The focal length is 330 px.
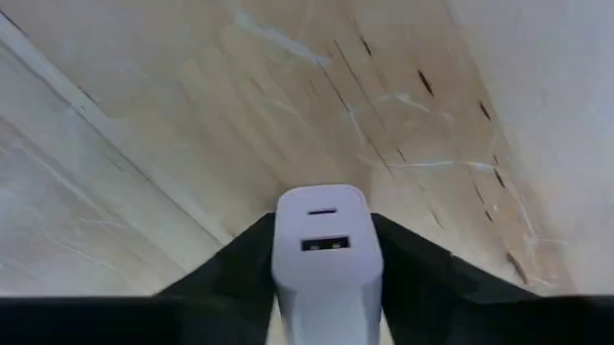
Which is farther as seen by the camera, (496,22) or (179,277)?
(179,277)

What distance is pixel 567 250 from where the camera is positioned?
132 mm

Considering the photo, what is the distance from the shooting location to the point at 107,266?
13.0cm

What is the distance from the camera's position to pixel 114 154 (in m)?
0.10

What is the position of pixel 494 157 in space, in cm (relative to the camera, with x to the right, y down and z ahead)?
(6.2, -0.5, 10.9)

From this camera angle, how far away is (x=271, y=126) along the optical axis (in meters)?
0.10

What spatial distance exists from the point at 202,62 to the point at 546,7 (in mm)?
92

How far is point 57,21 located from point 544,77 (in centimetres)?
13.4

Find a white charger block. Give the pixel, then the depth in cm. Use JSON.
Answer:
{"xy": [322, 257], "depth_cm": 8.2}

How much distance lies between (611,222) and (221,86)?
5.84 inches

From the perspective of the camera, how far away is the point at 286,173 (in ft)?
0.36

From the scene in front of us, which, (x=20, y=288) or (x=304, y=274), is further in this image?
(x=20, y=288)

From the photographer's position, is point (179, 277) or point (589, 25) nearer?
point (589, 25)

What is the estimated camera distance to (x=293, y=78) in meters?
0.09

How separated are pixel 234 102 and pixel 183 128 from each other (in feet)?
0.06

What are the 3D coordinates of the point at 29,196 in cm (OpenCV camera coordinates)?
(-9.6, 0.8, 11.2)

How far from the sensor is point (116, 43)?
0.288 ft

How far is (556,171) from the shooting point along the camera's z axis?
0.11 metres
